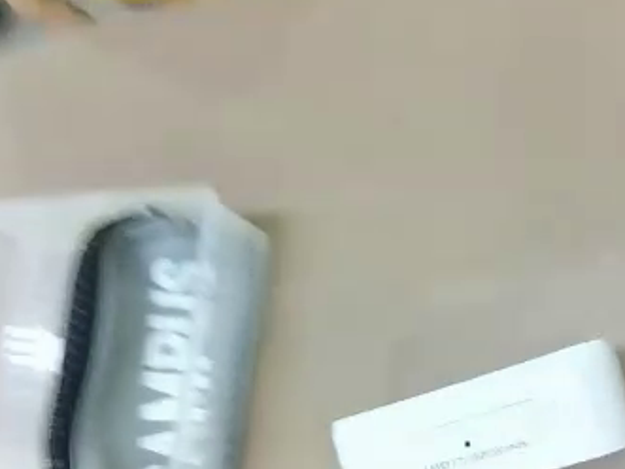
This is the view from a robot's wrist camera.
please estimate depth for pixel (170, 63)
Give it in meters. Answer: ~0.591 m
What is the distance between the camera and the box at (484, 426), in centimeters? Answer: ~28.3 cm
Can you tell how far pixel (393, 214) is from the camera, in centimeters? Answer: ~41.8 cm
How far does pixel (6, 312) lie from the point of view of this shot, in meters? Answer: ~0.564 m
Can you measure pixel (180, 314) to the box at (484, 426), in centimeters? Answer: ~20.7 cm
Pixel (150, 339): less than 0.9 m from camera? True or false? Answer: true
